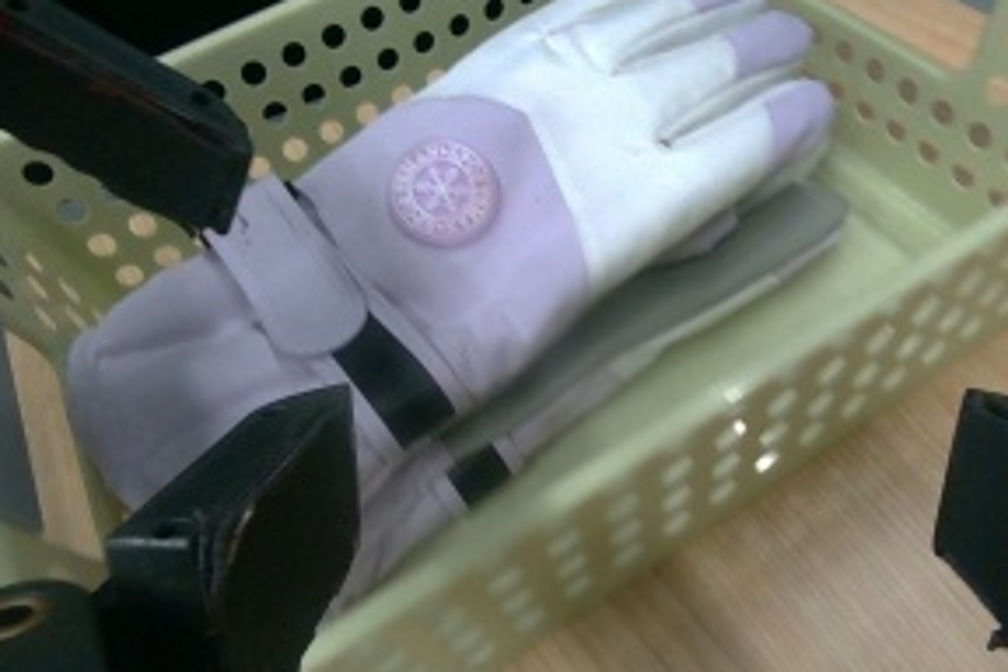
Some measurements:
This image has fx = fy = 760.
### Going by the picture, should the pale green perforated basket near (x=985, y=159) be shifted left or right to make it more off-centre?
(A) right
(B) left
A

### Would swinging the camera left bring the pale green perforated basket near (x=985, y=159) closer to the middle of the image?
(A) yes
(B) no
B

